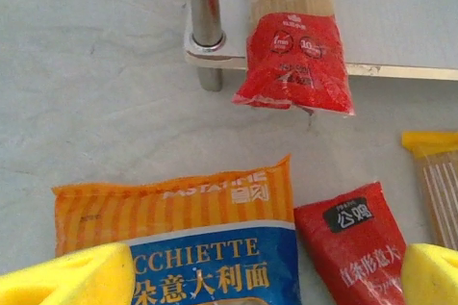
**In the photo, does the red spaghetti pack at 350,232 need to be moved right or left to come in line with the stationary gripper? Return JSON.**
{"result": "left"}

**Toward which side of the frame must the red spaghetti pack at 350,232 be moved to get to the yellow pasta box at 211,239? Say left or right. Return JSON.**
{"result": "left"}

